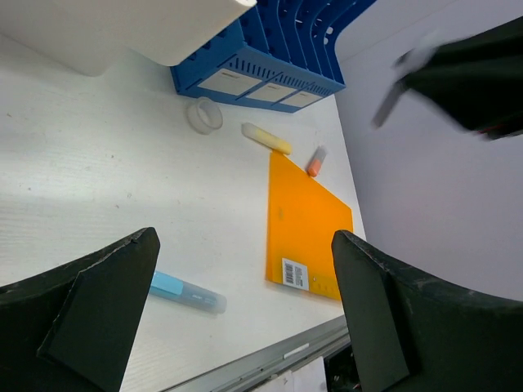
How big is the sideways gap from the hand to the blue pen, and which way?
left 88 mm
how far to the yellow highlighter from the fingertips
410 mm
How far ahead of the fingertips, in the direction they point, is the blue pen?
60 mm
